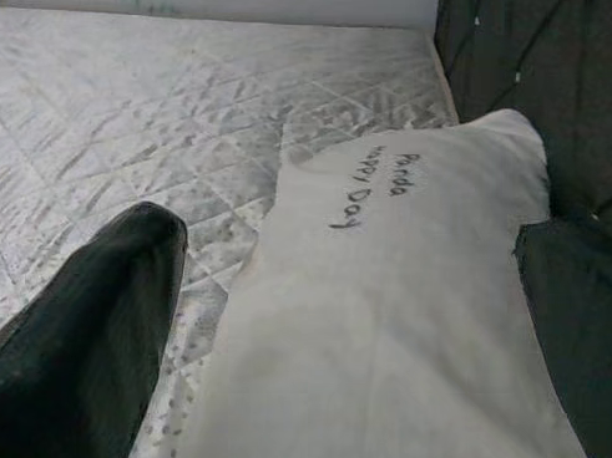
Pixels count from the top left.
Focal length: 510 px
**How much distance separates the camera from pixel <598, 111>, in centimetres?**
44.3 cm.

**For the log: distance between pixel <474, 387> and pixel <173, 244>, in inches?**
11.1 in.

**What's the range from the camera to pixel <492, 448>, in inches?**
11.6 in.

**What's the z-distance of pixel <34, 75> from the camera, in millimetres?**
1071 mm.

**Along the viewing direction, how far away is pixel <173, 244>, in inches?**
3.7 in.

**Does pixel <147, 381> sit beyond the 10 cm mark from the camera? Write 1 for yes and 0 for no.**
0

